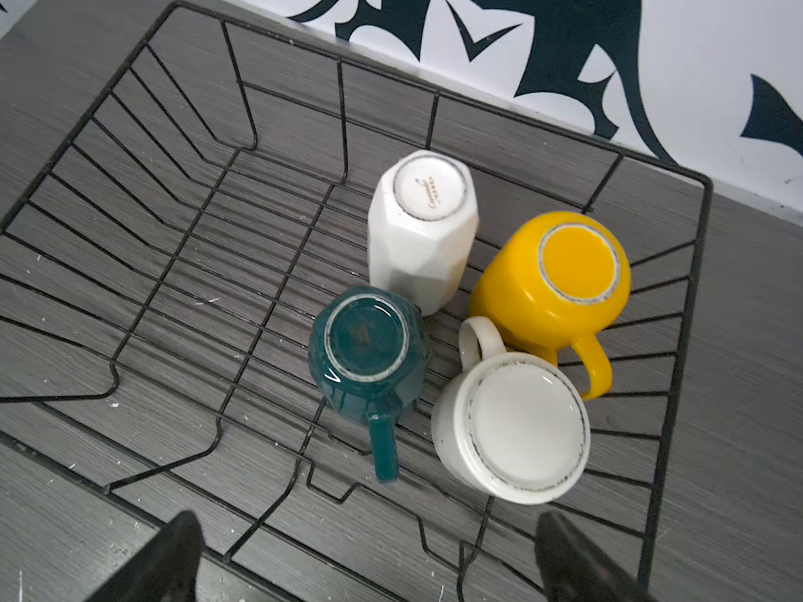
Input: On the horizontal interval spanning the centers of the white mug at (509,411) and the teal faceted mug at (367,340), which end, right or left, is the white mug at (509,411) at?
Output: right
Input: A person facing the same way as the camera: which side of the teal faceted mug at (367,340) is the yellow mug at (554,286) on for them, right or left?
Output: right
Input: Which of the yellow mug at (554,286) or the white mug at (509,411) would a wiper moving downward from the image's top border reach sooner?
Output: the yellow mug
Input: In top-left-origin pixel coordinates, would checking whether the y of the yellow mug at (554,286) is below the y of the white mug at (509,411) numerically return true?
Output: yes
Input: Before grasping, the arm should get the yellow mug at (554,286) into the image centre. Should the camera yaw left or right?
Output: right
